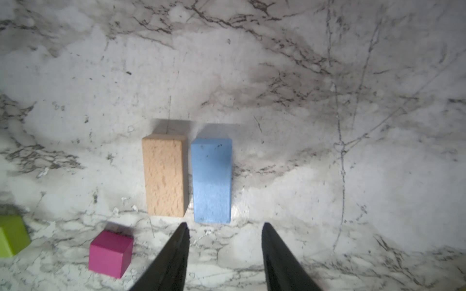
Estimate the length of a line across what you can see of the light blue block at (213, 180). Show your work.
True size ≈ 2.8 cm
Opposite edges: (192, 180), (231, 180)
Size in the image = 231 − 192 = 39 px
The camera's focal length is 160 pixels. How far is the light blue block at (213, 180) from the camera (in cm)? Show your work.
Distance from the camera = focal length × true size / size in the image = 160 × 2.8 / 39 = 11.5 cm
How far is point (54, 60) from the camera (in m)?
0.119
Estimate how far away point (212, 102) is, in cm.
12.0
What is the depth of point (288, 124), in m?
0.121
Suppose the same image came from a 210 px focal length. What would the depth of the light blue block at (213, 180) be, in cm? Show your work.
Distance from the camera = focal length × true size / size in the image = 210 × 2.8 / 39 = 15.1 cm
